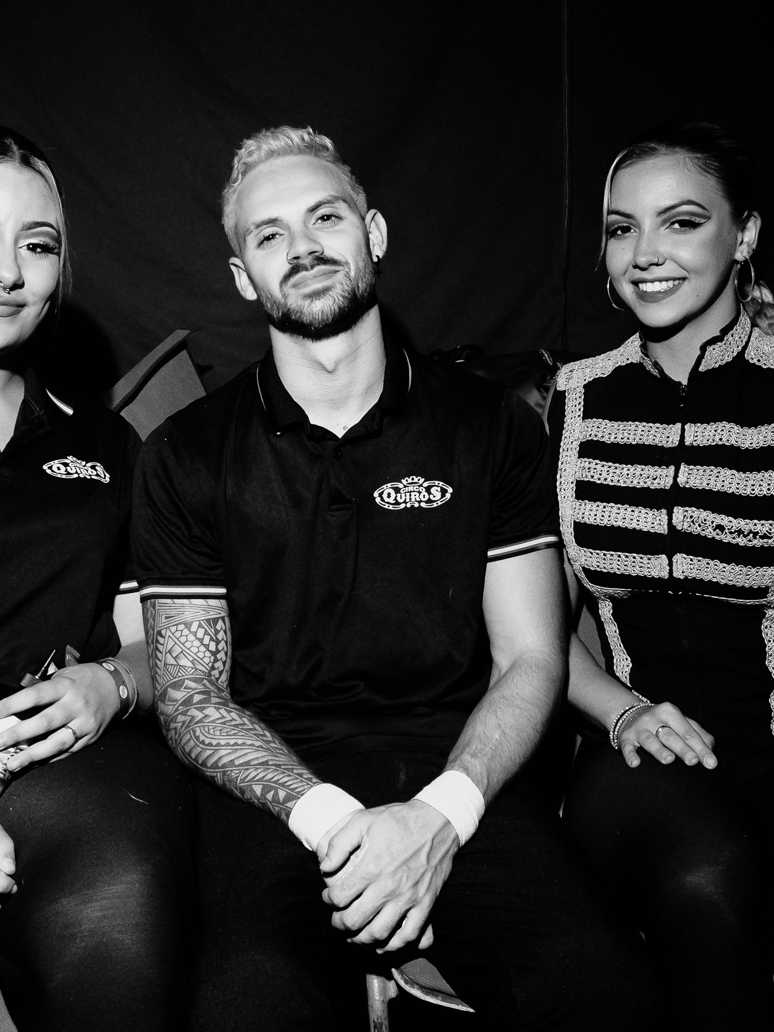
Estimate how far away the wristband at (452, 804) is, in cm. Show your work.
Endpoints: (427, 784), (474, 833)
Real size: about 6.8 cm
Size in pixels = sqrt((474 - 427)^2 + (833 - 784)^2) = 68 px
Focal length: about 1160 px
Distance from the camera = focal length * real size / size in pixels = 1160 * 6.8 / 68 = 116.0 cm
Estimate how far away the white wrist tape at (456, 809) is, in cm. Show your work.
Endpoints: (428, 783), (474, 832)
Real size: about 6.7 cm
Size in pixels = sqrt((474 - 428)^2 + (832 - 783)^2) = 67 px
Distance from the camera = focal length * real size / size in pixels = 1160 * 6.7 / 67 = 116.0 cm
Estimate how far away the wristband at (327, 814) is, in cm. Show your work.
Endpoints: (294, 834), (344, 791)
Real size: about 6.7 cm
Size in pixels = sqrt((344 - 294)^2 + (834 - 791)^2) = 66 px
Distance from the camera = focal length * real size / size in pixels = 1160 * 6.7 / 66 = 117.8 cm
